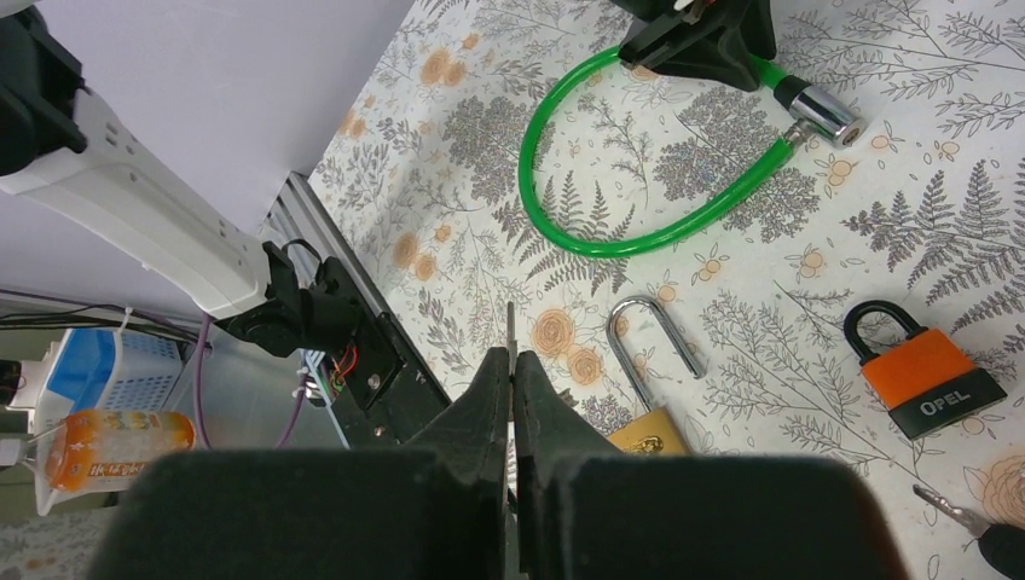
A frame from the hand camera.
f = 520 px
The distance between the lens and the orange padlock located at (930, 383) is 10.1 inches.
Side to side, the width of the orange padlock located at (930, 383) is about 1.7 inches.
